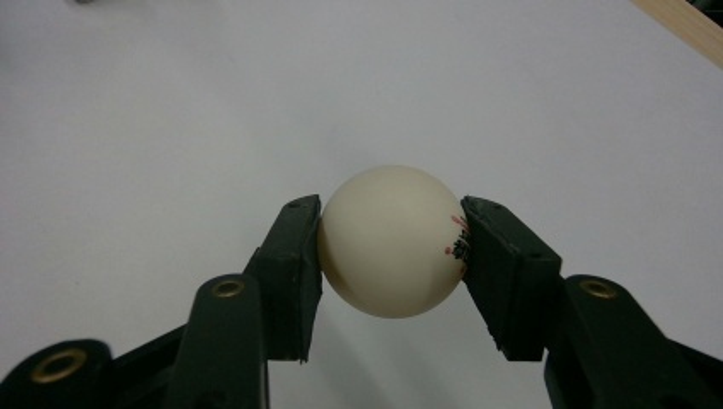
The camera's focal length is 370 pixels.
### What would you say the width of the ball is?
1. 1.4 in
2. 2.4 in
1

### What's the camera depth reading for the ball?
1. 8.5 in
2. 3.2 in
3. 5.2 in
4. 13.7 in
2

